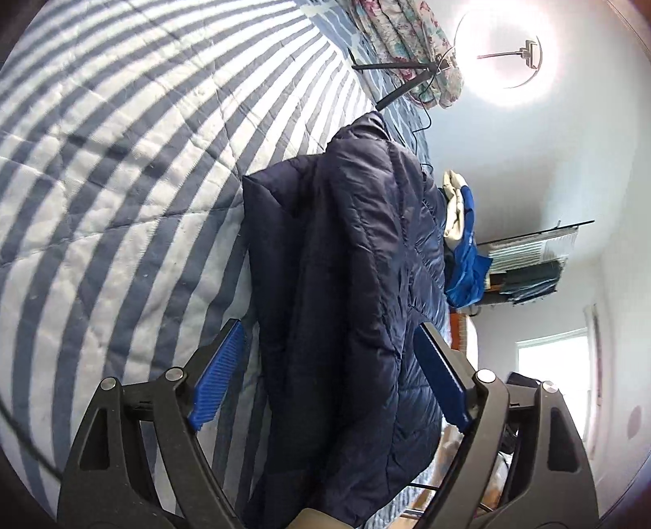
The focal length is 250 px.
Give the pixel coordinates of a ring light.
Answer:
[507, 43]

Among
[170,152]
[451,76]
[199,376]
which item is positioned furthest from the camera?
[451,76]

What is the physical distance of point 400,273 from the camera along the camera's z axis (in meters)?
0.163

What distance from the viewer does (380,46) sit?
711mm

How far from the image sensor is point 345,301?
5.99 inches

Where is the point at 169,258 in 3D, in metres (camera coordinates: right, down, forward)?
(-0.085, -0.003, 0.121)

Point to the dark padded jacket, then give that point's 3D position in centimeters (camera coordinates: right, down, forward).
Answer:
[351, 292], at (1.5, 1.6, 14.9)

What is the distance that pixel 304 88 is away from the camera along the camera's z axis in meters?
0.266

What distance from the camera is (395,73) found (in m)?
0.805

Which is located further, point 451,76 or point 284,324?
point 451,76

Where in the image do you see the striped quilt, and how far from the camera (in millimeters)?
[121,195], 96 millimeters

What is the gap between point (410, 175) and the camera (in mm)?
213

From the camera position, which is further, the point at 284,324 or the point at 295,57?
the point at 295,57

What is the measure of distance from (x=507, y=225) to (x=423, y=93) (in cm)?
174.1

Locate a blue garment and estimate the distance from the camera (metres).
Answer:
(467, 260), 0.596 metres

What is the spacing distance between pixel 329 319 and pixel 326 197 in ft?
0.265

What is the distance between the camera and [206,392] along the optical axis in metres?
0.083

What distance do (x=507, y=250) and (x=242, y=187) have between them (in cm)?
261.8

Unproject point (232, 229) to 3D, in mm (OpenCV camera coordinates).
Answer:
(-61, -23, 159)

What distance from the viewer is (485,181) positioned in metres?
1.644

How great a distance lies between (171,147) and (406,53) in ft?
3.455
